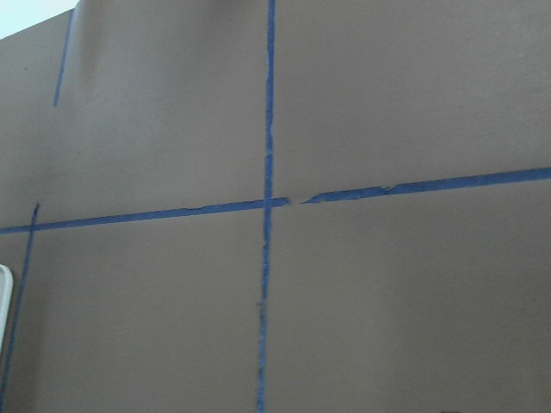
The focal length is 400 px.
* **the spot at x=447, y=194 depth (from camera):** 0.367 m
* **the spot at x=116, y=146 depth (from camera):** 0.571 m
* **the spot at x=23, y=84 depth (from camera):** 0.717 m
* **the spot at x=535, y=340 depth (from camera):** 0.312 m
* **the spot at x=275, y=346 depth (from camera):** 0.400 m
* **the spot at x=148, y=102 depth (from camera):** 0.565 m
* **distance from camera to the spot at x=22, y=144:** 0.672 m
